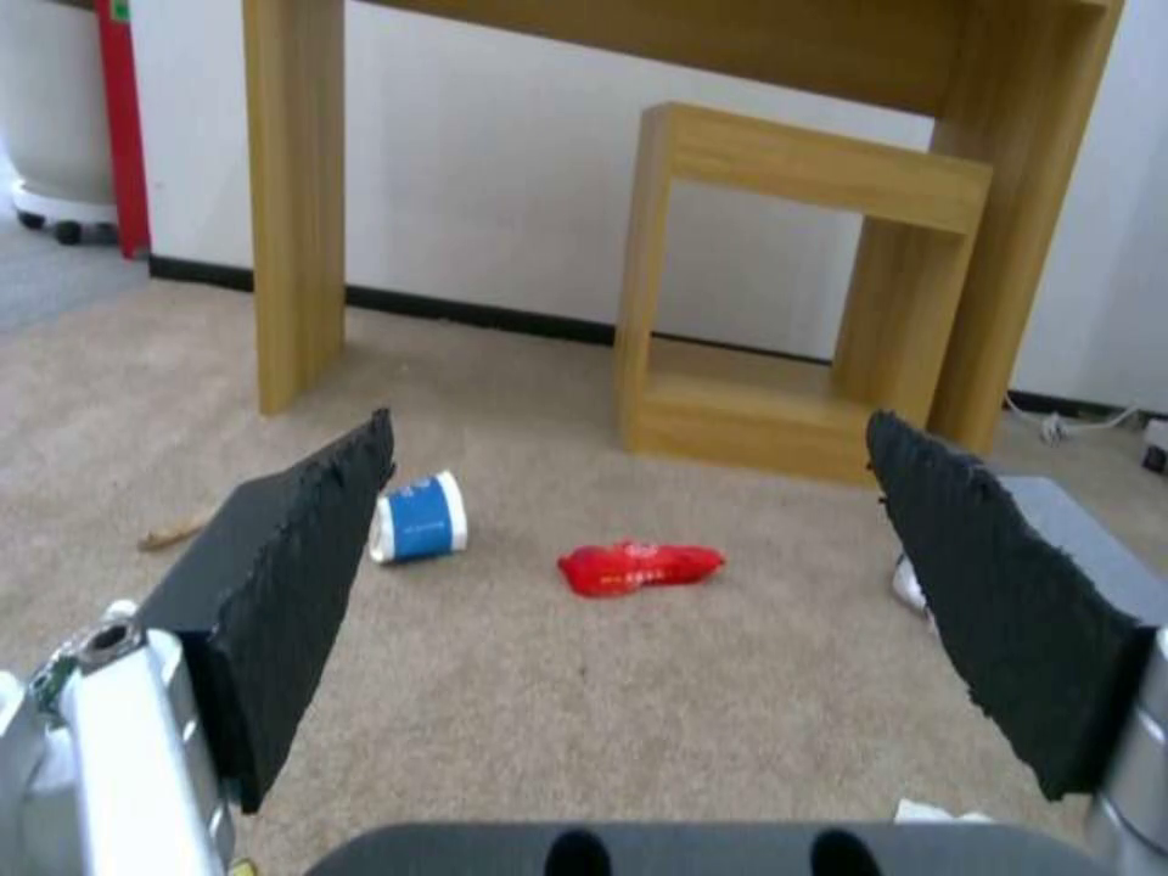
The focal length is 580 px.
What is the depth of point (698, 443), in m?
1.11
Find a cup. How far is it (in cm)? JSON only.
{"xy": [417, 517], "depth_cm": 73.7}
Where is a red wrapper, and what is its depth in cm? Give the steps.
Pixel: (641, 568)
Opposite edges: (562, 574), (723, 558)
Span in pixels = sqrt((723 - 562)**2 + (574 - 558)**2) = 162 px
True span ~ 22.3 cm
Distance = focal length * true span / span in pixels = 580 * 22.3 / 162 = 79.8 cm
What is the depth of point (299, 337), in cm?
108.8
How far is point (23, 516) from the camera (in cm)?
70.1
